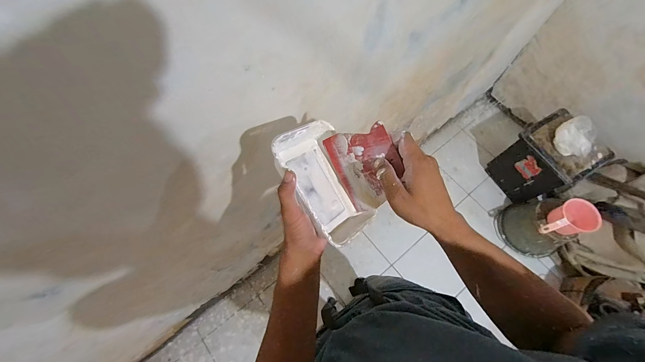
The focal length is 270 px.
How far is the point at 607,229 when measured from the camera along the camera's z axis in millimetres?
1145

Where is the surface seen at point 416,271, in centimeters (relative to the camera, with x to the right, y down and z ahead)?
(43.9, 42.3, 127.3)

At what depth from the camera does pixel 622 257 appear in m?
1.138

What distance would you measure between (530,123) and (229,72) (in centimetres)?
175.4

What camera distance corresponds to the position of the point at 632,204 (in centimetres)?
115.6

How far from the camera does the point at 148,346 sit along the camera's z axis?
93.7 cm

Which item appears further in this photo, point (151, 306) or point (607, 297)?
point (607, 297)

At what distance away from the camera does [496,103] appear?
5.275 ft

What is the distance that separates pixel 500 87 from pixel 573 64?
34.0 centimetres

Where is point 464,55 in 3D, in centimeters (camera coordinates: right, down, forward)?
(45.2, -40.2, 87.3)

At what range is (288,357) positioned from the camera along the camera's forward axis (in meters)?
0.331

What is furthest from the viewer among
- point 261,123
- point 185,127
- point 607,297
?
point 607,297

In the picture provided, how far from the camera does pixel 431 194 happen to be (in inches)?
12.69

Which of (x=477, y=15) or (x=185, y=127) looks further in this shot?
(x=477, y=15)

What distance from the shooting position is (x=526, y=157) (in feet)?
3.949

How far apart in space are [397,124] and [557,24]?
89.3 cm

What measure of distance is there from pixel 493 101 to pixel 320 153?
1.608 m

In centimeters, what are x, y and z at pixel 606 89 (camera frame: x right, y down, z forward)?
(122.7, -39.5, 118.1)

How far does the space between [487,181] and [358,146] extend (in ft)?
4.482

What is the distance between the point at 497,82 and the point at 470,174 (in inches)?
21.45

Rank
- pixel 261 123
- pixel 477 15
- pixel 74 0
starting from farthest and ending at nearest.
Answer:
pixel 477 15, pixel 261 123, pixel 74 0

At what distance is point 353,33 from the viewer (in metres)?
0.441

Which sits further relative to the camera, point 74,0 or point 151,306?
point 151,306
